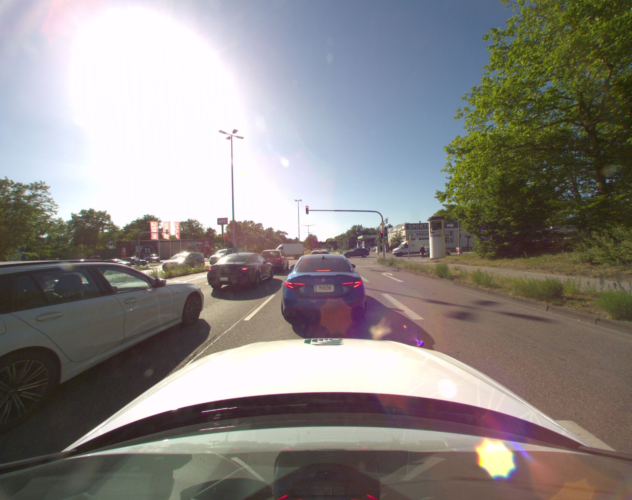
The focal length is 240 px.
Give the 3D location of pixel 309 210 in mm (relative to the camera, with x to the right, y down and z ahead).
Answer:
(-1144, -3964, 24830)

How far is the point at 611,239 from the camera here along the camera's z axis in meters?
9.01

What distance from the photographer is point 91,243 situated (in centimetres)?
7279

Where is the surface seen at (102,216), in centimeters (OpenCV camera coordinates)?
(-7247, -1052, 7876)

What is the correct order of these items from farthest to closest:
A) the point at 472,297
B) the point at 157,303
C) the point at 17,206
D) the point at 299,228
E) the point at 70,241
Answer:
the point at 70,241, the point at 299,228, the point at 17,206, the point at 472,297, the point at 157,303

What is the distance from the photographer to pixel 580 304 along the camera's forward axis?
5.45 meters

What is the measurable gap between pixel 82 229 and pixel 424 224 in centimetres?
9782

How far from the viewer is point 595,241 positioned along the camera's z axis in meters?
9.57

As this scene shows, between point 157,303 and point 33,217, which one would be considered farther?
point 33,217

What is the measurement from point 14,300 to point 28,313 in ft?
0.54

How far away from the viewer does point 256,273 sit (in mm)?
9242

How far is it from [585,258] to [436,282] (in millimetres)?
5940

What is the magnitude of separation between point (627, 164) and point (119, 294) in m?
17.6

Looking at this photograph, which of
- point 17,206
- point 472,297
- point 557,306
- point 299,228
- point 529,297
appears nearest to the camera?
point 557,306

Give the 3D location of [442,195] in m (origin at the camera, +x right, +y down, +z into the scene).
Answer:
(12.60, -5.40, 24.41)

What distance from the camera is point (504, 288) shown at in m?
7.56

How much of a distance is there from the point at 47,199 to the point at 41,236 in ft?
11.5

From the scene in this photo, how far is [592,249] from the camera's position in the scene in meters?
9.59

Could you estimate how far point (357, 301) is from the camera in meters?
4.66

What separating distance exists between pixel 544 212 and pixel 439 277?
7.97 m

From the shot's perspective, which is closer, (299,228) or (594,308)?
(594,308)

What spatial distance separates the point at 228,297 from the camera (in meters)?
7.86

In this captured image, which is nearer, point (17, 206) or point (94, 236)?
point (17, 206)
